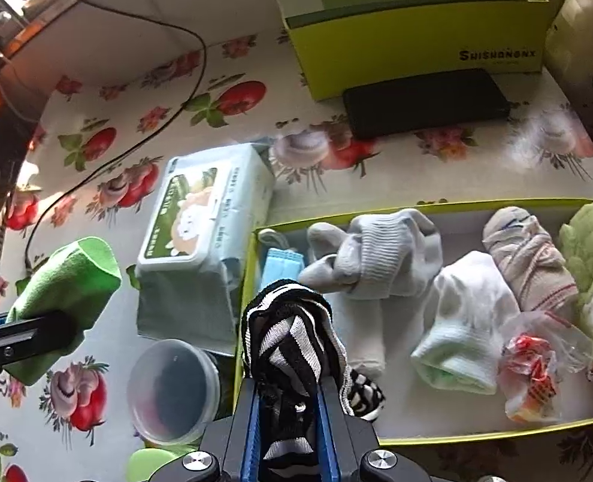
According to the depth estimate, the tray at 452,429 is 198 mm from the camera.
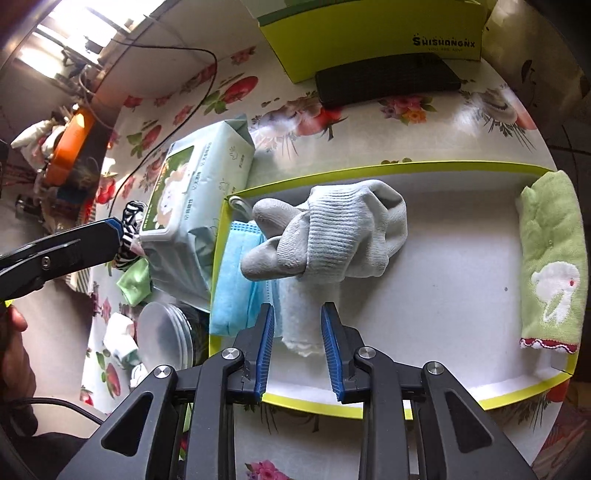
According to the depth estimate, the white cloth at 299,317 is 139 mm from the camera.
